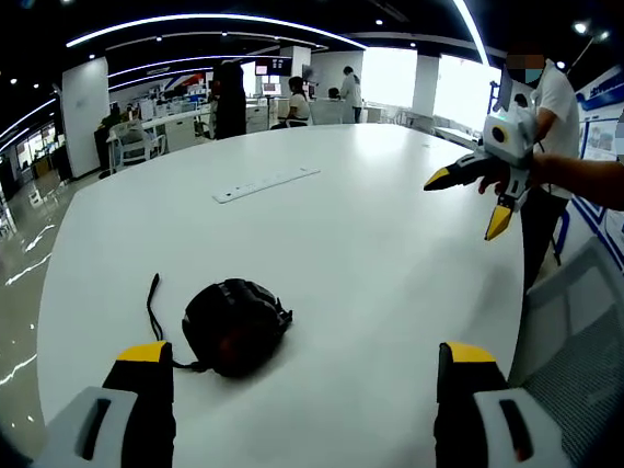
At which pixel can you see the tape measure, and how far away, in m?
(235, 324), 0.162 m

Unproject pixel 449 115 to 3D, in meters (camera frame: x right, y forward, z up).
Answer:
(3.214, 4.222, 2.804)

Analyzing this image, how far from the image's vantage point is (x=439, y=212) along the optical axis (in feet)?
1.617

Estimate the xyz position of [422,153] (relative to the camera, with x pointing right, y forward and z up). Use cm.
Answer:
(52.7, 97.7, 38.7)

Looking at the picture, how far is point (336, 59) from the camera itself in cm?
549.1

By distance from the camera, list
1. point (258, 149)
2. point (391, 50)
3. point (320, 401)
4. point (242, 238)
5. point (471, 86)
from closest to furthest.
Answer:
point (320, 401) < point (242, 238) < point (258, 149) < point (471, 86) < point (391, 50)

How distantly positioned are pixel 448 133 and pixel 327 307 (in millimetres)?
3903

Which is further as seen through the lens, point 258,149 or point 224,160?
point 258,149

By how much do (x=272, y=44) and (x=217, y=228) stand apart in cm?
708.1

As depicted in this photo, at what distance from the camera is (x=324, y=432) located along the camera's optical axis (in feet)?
0.483

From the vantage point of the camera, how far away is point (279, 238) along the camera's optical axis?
372mm

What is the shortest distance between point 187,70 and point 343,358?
6.995m

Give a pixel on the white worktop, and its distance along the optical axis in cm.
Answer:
(336, 216), 43.8 cm

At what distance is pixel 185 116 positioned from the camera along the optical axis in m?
2.434

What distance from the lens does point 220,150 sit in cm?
80.7

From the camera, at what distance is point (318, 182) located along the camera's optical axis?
57.0 centimetres

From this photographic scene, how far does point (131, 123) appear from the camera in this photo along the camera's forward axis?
1774mm

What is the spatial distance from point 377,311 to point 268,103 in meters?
3.804

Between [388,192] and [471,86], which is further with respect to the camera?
[471,86]
